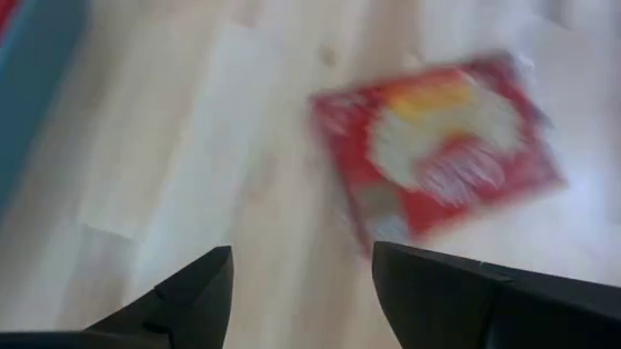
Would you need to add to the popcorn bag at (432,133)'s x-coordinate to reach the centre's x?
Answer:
No
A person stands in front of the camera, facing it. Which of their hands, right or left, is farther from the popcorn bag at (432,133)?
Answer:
Right
